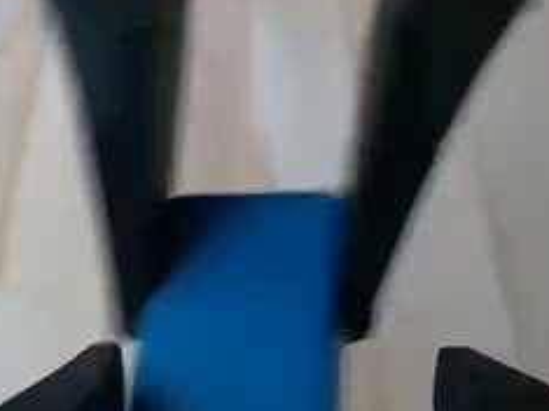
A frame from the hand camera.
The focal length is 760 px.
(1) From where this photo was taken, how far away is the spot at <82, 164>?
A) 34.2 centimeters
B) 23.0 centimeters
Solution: A) 34.2 centimeters
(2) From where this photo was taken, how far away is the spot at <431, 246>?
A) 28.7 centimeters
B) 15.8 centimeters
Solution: A) 28.7 centimeters
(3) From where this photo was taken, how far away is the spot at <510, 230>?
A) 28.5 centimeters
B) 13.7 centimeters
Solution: A) 28.5 centimeters
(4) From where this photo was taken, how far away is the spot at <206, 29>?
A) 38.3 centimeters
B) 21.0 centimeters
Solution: A) 38.3 centimeters
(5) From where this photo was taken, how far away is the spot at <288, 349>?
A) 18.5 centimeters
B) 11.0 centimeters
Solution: B) 11.0 centimeters
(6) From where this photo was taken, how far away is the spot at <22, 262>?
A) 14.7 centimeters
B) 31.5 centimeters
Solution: B) 31.5 centimeters
